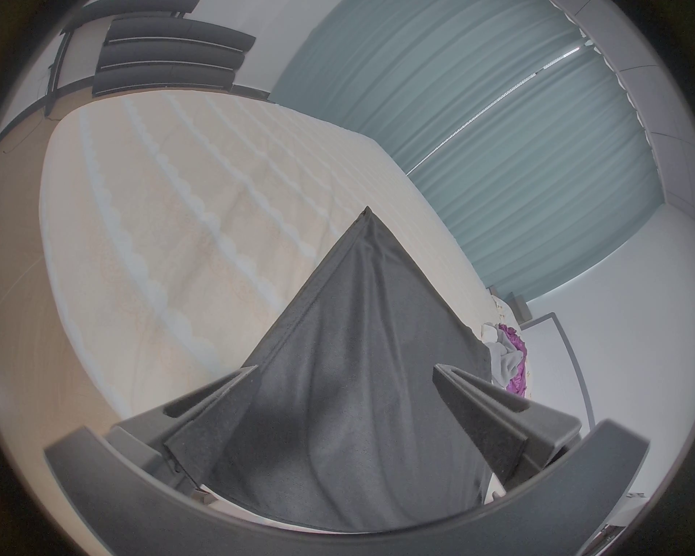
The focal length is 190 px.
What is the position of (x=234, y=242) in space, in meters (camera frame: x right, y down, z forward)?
(-0.109, -0.035, 0.165)

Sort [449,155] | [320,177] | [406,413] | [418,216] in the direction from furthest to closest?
[449,155] > [418,216] > [320,177] > [406,413]

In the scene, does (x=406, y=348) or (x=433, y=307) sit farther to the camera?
(x=433, y=307)

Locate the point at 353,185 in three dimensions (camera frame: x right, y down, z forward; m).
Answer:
(0.014, -0.220, 0.421)

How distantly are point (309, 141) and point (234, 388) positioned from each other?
0.507 metres

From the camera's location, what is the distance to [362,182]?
18.85 inches

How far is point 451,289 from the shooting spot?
0.551m

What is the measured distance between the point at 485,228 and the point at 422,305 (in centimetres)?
149.9

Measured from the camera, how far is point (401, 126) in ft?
3.979

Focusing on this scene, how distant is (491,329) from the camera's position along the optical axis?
0.597 m

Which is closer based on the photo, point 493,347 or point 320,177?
point 320,177

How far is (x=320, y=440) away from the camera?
12.4cm

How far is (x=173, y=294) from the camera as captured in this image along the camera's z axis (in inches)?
4.35

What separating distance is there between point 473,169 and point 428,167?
35.8 cm

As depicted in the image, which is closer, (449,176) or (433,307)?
(433,307)

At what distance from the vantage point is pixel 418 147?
1.249 m

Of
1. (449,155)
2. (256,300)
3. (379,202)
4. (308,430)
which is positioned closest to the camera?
(308,430)

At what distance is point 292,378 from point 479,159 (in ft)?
5.677

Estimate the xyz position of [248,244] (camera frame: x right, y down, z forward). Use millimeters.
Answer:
(-99, -33, 174)

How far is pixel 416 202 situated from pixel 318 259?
2.700ft

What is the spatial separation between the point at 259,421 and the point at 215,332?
73 mm

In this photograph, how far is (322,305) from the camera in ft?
0.628

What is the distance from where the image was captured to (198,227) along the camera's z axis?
0.143 meters
